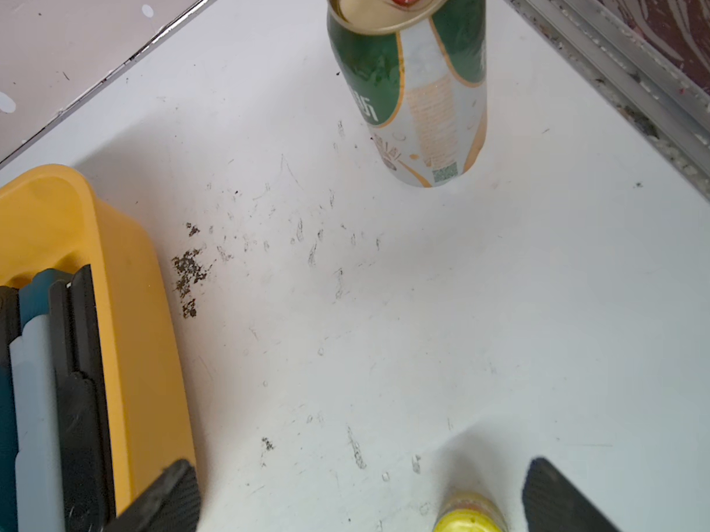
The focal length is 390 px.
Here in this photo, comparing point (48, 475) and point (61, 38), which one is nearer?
point (48, 475)

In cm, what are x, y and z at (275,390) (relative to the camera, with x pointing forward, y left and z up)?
(24.1, 4.8, -7.0)

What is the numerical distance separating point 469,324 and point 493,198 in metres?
0.071

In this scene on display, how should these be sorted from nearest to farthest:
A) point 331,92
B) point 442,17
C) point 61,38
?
point 442,17
point 331,92
point 61,38

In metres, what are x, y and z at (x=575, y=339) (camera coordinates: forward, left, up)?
(0.199, -0.112, -0.035)

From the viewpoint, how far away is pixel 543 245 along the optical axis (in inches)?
8.45

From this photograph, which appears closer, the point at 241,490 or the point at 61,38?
the point at 241,490

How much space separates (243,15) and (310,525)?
0.360 m

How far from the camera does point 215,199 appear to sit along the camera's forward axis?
0.293 m

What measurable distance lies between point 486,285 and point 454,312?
0.075 ft

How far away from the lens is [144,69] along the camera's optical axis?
35.7 centimetres

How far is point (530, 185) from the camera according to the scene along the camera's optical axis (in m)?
0.225

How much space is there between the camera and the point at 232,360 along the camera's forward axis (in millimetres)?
256

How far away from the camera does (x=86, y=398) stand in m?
0.210

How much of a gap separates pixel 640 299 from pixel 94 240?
0.289m

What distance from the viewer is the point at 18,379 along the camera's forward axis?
0.232 metres

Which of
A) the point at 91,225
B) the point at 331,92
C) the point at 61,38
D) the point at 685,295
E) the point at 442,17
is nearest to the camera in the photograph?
the point at 442,17

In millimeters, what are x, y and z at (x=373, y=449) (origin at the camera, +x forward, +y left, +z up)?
(216, -10, -92)

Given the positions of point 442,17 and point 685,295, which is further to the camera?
point 685,295

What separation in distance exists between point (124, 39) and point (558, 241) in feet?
1.400

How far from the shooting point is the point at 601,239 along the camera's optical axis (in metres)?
0.206

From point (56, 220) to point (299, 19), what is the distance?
0.230 meters

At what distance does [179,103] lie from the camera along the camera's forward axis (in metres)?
0.331
